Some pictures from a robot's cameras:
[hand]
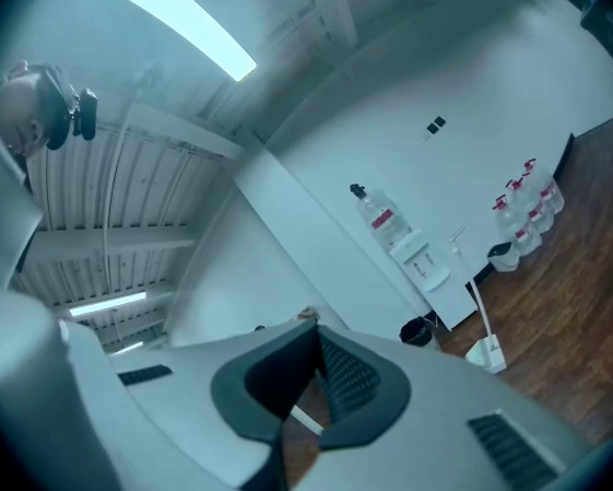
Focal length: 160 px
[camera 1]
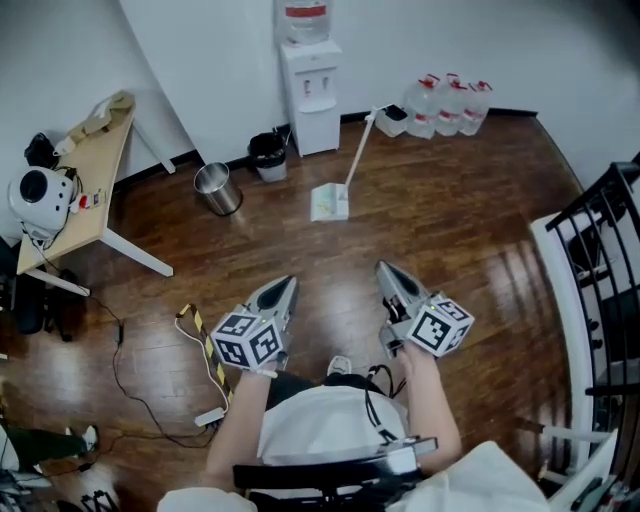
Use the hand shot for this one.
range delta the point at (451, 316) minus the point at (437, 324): -0.21 m
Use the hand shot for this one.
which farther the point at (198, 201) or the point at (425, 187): the point at (198, 201)
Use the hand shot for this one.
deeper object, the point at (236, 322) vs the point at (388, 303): the point at (236, 322)
